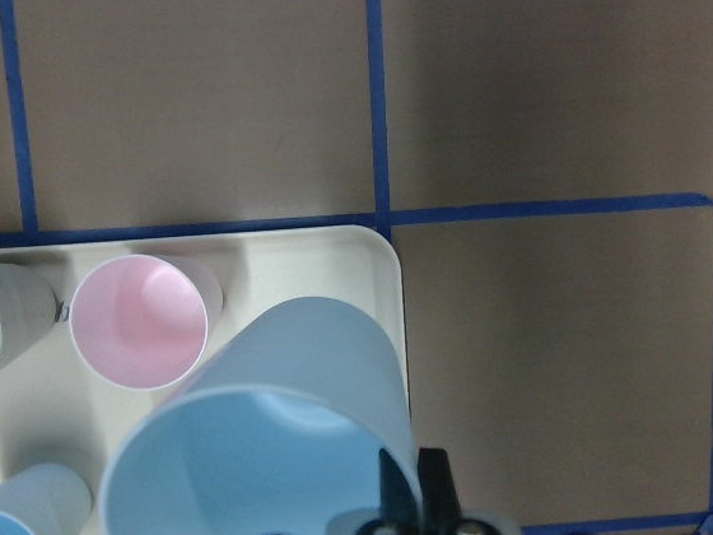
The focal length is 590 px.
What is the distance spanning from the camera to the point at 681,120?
40.7 centimetres

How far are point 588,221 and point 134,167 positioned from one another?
317 millimetres

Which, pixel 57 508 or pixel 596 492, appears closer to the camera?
pixel 57 508

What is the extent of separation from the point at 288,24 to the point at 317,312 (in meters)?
0.29

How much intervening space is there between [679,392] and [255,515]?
37.4cm

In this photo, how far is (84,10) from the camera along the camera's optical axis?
0.39 meters

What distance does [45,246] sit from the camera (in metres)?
0.41

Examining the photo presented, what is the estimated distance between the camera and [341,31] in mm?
397

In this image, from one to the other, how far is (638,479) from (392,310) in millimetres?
229

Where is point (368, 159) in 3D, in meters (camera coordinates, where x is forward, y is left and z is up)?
(0.406, -0.008, 0.074)

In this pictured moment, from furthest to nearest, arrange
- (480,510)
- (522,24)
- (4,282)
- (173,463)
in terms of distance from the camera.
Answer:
(480,510) > (522,24) > (4,282) > (173,463)

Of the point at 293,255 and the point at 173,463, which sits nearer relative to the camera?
the point at 173,463

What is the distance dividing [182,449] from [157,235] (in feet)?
0.88

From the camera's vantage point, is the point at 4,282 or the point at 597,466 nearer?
the point at 4,282

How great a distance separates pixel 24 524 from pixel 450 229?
0.32 m

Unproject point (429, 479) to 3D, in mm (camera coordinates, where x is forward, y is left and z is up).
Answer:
(138, -17, -50)

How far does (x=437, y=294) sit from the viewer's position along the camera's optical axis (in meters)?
0.42

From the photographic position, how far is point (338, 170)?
0.41 metres

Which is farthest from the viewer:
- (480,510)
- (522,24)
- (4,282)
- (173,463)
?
(480,510)

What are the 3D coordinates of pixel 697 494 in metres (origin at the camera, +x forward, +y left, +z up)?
(0.436, -0.258, -0.173)

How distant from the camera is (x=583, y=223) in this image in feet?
1.35

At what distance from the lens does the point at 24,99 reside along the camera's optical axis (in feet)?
1.30

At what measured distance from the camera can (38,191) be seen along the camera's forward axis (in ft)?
1.32
